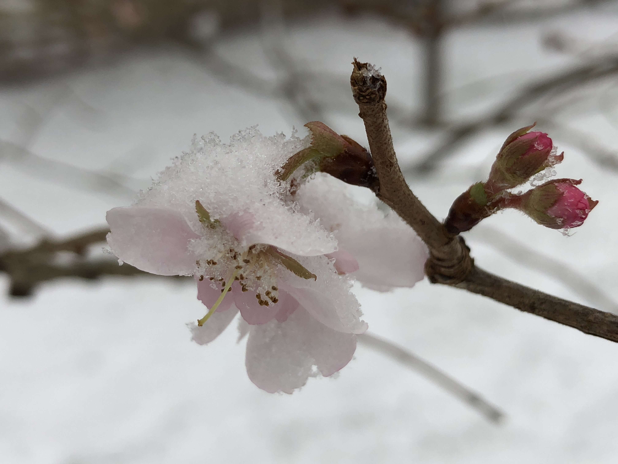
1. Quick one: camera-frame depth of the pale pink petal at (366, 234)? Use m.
It's about 0.098 meters away.
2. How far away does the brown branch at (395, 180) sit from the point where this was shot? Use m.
Roughly 0.086 meters.
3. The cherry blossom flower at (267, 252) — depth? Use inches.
Maybe 3.6 inches.
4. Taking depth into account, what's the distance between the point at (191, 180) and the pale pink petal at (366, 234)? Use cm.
About 2.7 centimeters, straight-line.
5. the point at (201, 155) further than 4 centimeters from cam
Yes
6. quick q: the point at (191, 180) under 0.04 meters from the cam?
No
